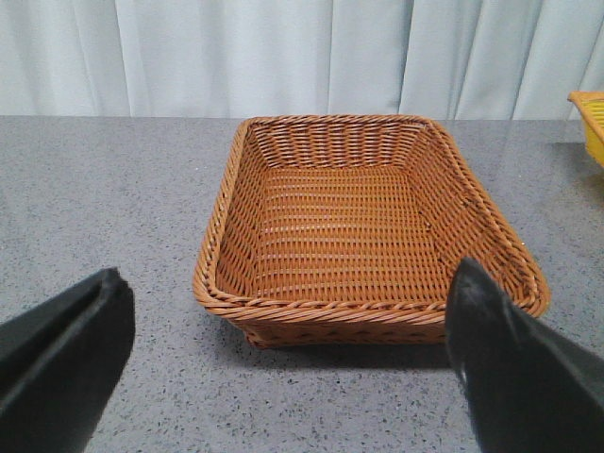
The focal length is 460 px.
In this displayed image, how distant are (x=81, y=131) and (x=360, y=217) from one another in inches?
18.15

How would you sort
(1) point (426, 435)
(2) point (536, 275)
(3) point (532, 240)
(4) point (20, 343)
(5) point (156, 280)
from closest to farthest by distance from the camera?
(4) point (20, 343), (1) point (426, 435), (2) point (536, 275), (5) point (156, 280), (3) point (532, 240)

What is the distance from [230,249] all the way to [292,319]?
0.105 m

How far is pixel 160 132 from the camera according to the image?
69.6 centimetres

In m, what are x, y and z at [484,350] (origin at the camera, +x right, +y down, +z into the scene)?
(0.034, 0.027, 0.087)

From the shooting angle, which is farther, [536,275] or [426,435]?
[536,275]

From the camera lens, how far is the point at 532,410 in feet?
0.247

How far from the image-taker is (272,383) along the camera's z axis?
0.324 metres

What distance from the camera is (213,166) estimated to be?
60.5 centimetres

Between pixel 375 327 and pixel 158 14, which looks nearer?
pixel 375 327

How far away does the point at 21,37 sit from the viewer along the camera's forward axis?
676 millimetres

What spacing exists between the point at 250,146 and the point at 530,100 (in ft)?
1.594

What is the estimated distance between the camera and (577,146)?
67.6cm

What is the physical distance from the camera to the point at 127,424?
0.976 feet

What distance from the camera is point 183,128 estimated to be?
0.711 meters

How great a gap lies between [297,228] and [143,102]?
404 millimetres

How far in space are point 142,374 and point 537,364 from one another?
311 mm

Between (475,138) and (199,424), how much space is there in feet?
1.873

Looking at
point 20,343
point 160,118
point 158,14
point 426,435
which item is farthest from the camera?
point 160,118

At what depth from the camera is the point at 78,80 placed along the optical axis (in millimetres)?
710

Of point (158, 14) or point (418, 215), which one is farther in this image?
point (158, 14)

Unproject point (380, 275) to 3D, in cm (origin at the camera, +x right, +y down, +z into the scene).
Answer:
(6.9, 6.1, 40.7)

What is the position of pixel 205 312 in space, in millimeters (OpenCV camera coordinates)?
(-80, 88, 382)
